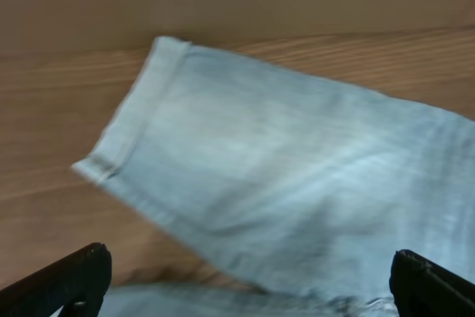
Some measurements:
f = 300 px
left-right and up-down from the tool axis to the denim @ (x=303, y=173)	0.055m to the right / 0.087m down
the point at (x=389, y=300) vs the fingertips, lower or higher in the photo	lower
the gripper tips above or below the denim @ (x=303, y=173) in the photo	below
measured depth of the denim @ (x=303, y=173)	0.321m
